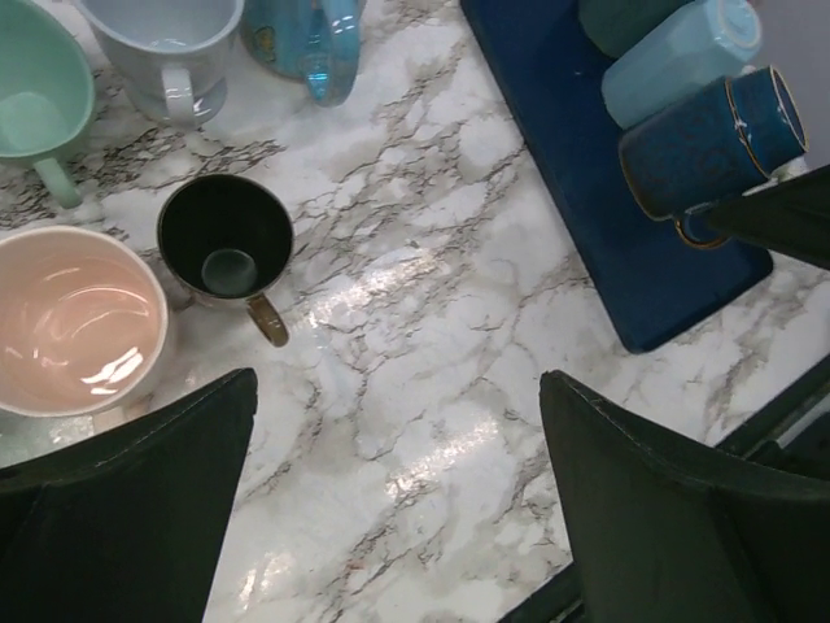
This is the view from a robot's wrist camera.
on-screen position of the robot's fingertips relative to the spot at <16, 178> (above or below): below
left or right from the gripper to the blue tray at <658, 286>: right
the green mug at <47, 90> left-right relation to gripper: left
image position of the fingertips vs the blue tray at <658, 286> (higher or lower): lower
